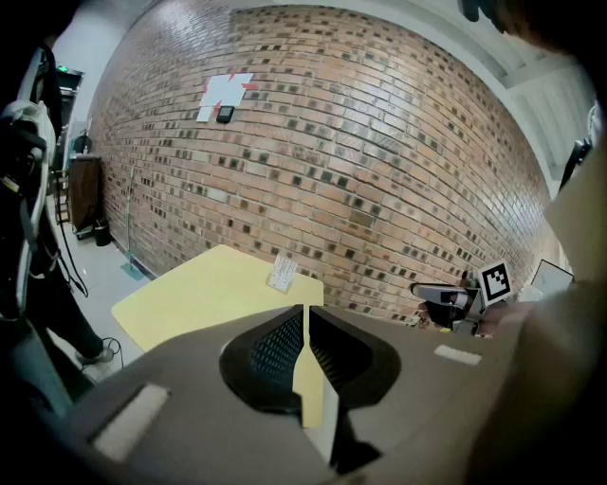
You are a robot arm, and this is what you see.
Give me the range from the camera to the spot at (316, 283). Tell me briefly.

From where the picture was taken, the spot at (316, 283) is about 0.719 metres away.

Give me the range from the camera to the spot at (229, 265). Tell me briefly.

From where the picture was taken, the spot at (229, 265) is about 0.605 metres away.

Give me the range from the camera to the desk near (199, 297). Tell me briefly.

From where the picture was taken, the desk near (199, 297) is about 0.383 metres away.

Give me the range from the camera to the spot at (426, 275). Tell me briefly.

From where the picture was taken, the spot at (426, 275) is about 0.682 metres away.

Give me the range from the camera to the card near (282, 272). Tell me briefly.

From where the picture was taken, the card near (282, 272) is about 0.575 metres away.

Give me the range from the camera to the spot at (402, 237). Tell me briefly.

From where the picture was taken, the spot at (402, 237) is about 0.640 metres away.

